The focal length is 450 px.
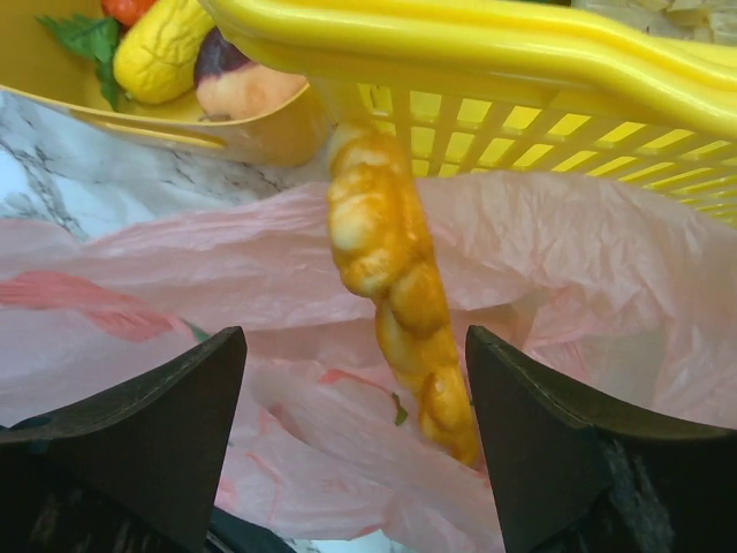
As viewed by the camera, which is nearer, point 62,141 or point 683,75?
point 683,75

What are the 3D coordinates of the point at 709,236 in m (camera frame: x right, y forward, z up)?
(0.138, 0.182, 0.017)

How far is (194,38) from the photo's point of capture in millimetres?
296

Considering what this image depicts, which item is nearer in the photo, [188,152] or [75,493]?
[75,493]

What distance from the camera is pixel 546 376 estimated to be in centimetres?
9.9

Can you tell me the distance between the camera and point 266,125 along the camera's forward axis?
0.224m

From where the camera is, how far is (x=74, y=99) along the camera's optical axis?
30.9 cm

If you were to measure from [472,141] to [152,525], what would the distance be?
0.511ft

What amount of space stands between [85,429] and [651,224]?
0.201 m

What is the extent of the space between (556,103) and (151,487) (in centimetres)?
12.0

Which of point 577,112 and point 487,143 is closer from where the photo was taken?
point 577,112

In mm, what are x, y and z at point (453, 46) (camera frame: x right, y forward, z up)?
(16, 87, 45)

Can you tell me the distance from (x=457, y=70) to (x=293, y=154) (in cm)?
21.2

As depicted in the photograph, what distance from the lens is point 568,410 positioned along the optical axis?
80mm

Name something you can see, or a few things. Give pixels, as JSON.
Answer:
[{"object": "pink bag", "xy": [173, 265]}]

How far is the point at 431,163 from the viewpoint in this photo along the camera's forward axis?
8.08 inches

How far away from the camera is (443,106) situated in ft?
0.471

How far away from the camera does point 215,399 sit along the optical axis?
122 millimetres
